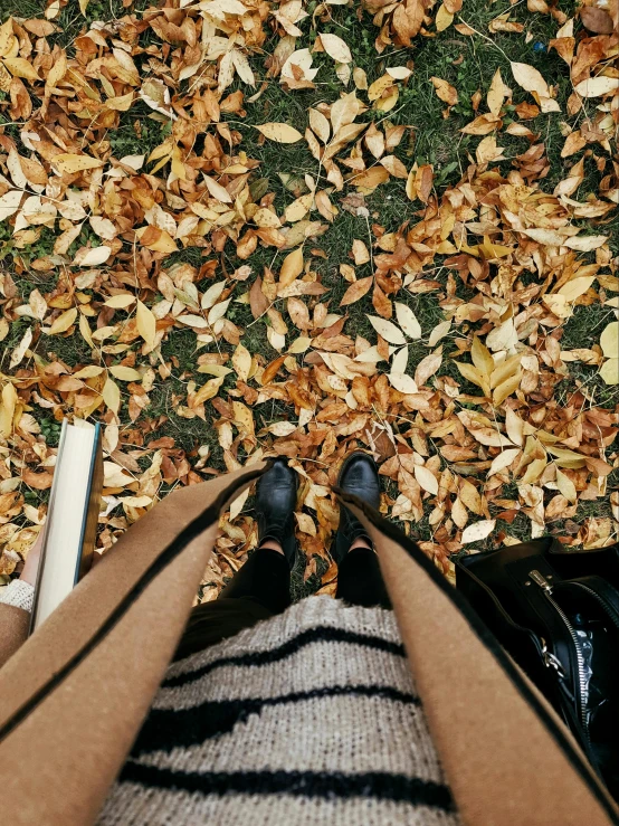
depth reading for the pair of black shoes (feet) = 5.3
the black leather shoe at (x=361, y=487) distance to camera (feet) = 5.2
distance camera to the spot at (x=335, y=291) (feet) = 5.4
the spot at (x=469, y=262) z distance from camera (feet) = 5.3
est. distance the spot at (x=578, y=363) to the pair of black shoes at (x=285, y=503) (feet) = 2.4
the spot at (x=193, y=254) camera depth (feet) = 5.4
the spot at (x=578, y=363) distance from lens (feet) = 5.4
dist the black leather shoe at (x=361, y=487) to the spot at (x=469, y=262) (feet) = 1.8
